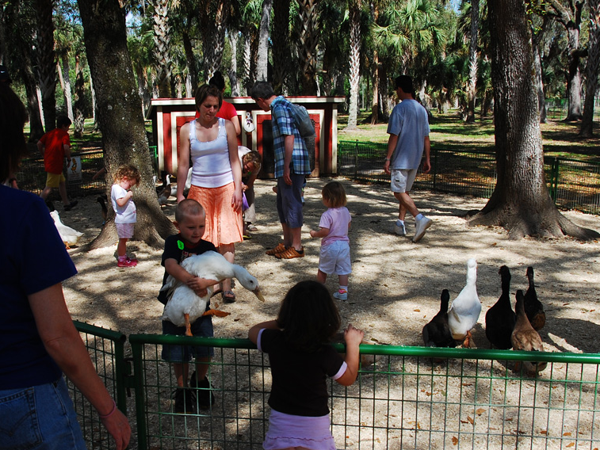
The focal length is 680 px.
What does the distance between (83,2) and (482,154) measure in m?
9.79

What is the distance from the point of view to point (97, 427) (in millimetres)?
4097

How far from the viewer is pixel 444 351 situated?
2976mm

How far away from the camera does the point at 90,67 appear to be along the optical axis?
8.59m

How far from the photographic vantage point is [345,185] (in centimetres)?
1440

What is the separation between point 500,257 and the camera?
8393mm

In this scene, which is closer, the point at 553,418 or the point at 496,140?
the point at 553,418

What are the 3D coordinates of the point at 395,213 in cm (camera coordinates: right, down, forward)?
(157, -18, 1128)

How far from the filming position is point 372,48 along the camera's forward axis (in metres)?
44.7

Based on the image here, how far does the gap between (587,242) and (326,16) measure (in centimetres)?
3224

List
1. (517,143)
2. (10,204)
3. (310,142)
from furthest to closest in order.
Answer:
(517,143)
(310,142)
(10,204)

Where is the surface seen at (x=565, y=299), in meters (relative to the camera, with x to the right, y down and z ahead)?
(2.60, 0.74, 6.78)

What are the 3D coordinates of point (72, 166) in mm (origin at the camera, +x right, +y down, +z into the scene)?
(-4623, -1181, 13565)

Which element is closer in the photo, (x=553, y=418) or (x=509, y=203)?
(x=553, y=418)

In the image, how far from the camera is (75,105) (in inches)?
1885

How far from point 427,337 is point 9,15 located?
2229cm

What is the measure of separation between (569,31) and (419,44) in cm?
1205

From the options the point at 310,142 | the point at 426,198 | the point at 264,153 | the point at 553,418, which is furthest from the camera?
the point at 264,153

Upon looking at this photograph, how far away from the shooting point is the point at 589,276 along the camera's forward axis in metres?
7.60

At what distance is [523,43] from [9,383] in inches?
358

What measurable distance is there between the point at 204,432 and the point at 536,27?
4479cm

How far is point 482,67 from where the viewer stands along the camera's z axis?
57.3 m

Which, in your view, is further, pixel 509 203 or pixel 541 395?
pixel 509 203
